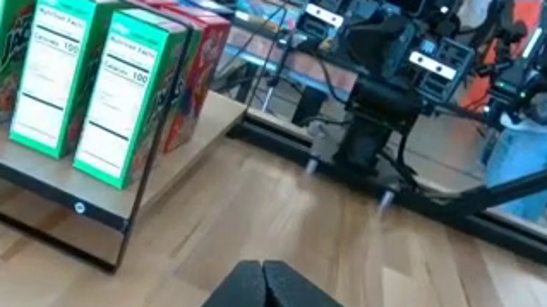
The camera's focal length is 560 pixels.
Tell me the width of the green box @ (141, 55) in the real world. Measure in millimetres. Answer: 51 millimetres, roughly.
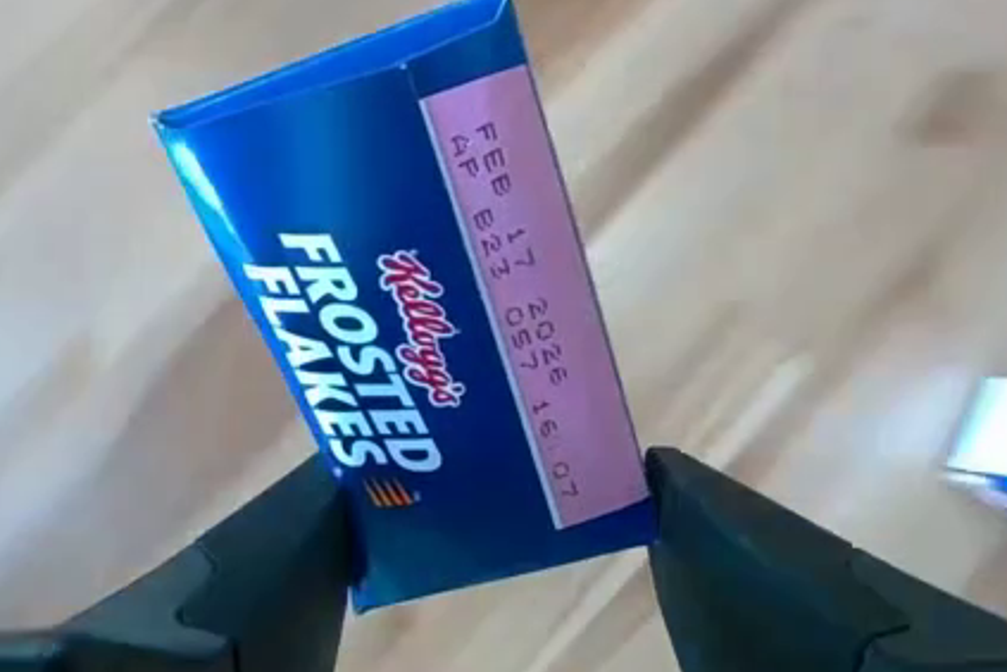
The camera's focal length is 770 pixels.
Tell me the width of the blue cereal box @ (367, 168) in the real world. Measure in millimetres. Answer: 38 millimetres, roughly.
